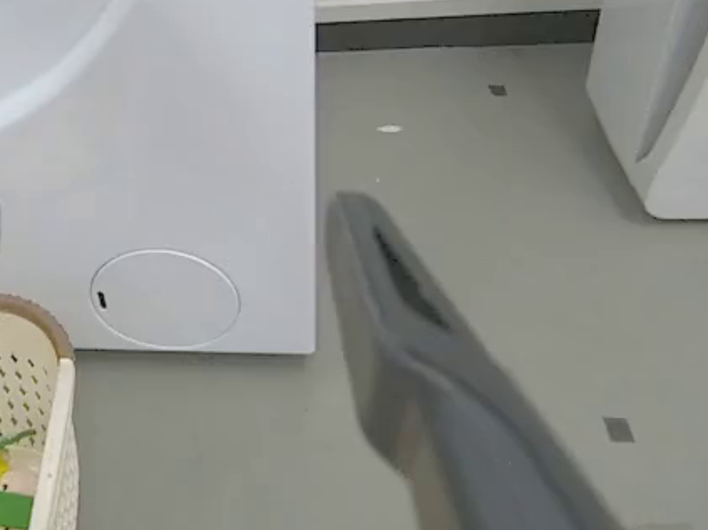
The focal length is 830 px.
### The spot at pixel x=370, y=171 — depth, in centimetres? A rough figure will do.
88

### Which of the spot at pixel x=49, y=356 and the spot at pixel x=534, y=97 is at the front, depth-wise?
spot at pixel x=49, y=356

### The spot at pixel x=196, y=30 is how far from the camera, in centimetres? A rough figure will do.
46

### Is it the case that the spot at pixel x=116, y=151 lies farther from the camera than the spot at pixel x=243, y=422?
no

